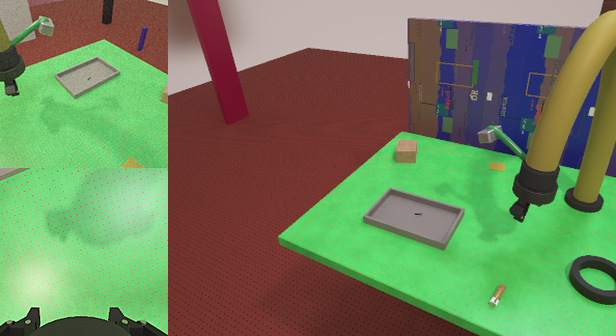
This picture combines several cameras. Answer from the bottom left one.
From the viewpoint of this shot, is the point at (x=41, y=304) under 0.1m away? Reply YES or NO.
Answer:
NO
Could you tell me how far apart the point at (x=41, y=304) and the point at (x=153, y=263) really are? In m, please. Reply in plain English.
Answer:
Looks like 0.189m.
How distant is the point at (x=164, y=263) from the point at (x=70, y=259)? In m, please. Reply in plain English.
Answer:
About 0.141m, straight-line.
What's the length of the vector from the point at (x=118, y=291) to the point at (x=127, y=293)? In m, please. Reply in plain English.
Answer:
It's about 0.015m.
